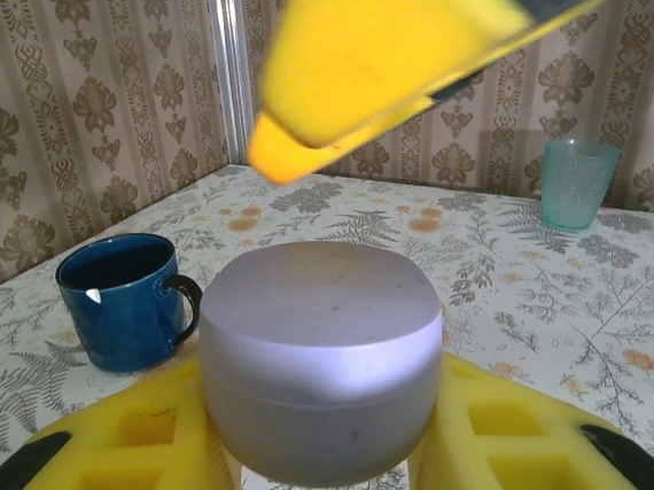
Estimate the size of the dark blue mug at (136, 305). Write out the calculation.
Real size ≈ 11.5 cm
Opposite edges: (109, 238), (159, 362)
Size in the image = √((159 − 109)² + (362 − 238)²) = 134 px
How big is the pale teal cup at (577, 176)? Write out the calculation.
Real size ≈ 11.2 cm
Opposite edges: (570, 230), (583, 140)
Size in the image = √((583 − 570)² + (230 − 140)²) = 91 px
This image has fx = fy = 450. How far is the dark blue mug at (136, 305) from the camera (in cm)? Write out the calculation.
Depth = focal length × real size ÷ size in the image = 450 × 11.5 ÷ 134 = 38.6 cm
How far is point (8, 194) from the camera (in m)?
0.502
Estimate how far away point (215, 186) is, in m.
0.741
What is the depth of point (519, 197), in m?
0.695
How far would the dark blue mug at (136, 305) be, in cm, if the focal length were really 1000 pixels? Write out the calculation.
Depth = focal length × real size ÷ size in the image = 1000 × 11.5 ÷ 134 = 85.8 cm
